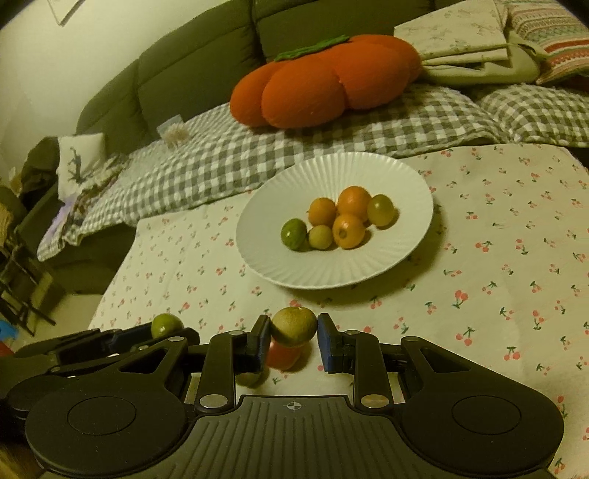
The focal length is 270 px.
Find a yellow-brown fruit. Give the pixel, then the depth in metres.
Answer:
(295, 326), 0.128 metres

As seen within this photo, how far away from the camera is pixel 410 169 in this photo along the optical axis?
287 millimetres

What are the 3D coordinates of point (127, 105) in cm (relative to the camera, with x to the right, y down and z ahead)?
(-75.5, -66.8, 92.6)

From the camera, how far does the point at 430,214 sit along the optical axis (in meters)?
0.233

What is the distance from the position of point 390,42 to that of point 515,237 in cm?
37.3

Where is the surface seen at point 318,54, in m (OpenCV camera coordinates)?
(0.037, -0.328, 0.363)

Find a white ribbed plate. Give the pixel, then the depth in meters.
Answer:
(331, 273), 0.242 meters

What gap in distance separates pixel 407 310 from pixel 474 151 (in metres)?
0.249

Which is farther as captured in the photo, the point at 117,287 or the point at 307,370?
the point at 117,287

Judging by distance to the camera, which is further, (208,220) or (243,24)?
(243,24)

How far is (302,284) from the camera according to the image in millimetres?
227

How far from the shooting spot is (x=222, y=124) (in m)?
0.605

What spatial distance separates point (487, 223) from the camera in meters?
0.241

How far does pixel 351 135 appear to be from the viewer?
1.256 feet

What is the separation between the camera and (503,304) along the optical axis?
0.598 ft

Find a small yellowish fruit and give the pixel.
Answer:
(249,378)

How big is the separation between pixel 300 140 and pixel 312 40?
1.833 ft

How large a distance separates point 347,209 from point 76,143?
4.676 feet

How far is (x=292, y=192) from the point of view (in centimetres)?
34.9

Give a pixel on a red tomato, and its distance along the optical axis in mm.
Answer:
[282, 356], 209 mm

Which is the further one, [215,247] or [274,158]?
[274,158]
